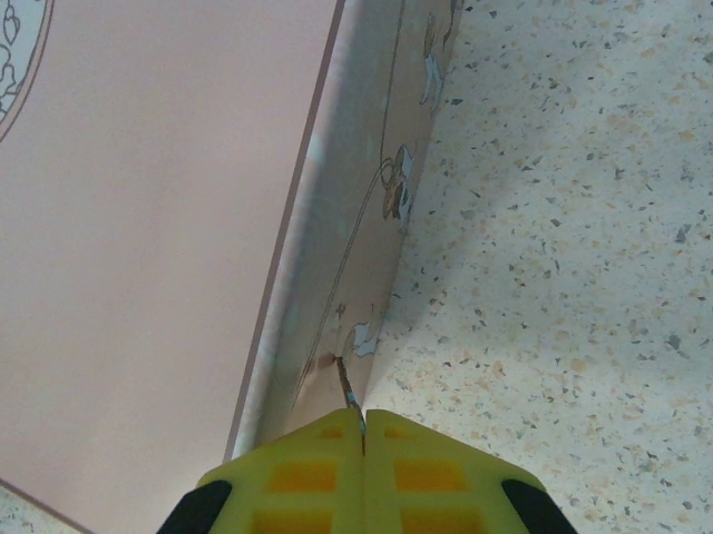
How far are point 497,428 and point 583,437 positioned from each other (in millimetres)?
26

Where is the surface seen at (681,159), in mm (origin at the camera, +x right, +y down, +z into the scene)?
(96, -33, 129)

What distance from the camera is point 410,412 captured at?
151mm

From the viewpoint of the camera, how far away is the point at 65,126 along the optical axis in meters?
0.09

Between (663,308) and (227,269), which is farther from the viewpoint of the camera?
(663,308)

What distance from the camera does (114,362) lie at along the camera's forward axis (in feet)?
0.27

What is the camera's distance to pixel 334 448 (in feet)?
0.24

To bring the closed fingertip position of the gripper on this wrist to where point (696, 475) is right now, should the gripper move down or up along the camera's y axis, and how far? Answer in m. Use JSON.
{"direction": "down", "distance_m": 0.025}

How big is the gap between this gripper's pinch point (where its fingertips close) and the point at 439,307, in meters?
0.07

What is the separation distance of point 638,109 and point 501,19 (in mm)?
53

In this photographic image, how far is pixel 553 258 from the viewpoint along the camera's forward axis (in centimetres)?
13.9

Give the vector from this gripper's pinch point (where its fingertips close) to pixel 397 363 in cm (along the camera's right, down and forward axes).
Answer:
(1.2, -0.2, 6.0)

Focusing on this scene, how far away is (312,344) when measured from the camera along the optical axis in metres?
0.09

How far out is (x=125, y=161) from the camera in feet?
0.27

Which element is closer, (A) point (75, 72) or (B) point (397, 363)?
(A) point (75, 72)

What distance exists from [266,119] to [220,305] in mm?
33

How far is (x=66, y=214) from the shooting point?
0.09m

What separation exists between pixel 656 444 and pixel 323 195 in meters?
0.13

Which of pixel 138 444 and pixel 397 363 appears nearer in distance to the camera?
pixel 138 444

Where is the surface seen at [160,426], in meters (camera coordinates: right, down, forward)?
(-0.035, 0.028, 0.078)

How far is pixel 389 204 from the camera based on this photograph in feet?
0.40

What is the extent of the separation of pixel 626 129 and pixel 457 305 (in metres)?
0.07

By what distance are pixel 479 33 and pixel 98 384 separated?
0.498 feet

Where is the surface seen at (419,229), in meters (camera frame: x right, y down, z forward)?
(0.021, -0.015, 0.152)

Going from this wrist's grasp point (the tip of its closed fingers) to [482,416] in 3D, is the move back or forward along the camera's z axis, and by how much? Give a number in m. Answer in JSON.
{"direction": "forward", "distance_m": 0.051}
